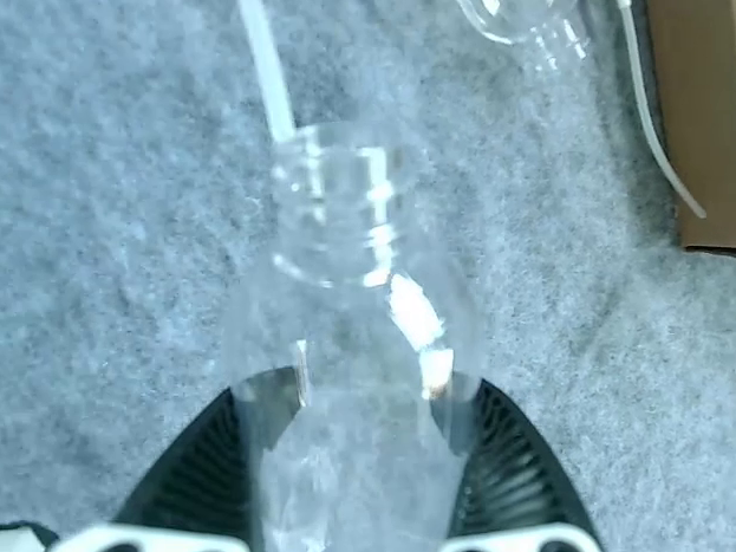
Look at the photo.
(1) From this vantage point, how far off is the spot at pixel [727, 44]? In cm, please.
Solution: I'd estimate 18.8 centimeters.
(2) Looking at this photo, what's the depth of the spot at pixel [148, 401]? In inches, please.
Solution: Somewhere near 6.5 inches.
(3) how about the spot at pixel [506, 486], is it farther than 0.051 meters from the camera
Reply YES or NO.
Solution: YES
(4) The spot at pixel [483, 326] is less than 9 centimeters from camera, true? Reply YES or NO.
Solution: NO
